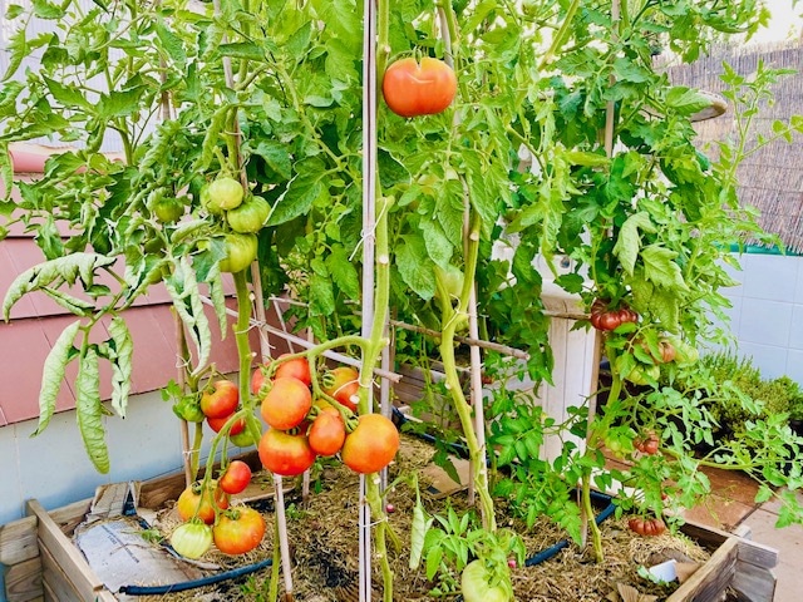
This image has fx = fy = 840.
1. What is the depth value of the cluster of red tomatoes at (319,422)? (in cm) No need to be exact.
87 centimetres
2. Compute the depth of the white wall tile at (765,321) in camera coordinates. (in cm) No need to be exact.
285 centimetres
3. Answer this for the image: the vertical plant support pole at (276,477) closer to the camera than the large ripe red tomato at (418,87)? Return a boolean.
false
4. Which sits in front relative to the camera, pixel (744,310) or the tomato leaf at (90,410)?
the tomato leaf at (90,410)
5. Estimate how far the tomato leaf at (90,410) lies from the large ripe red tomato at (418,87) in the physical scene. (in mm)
467 millimetres
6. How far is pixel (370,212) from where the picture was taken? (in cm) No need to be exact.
90 centimetres
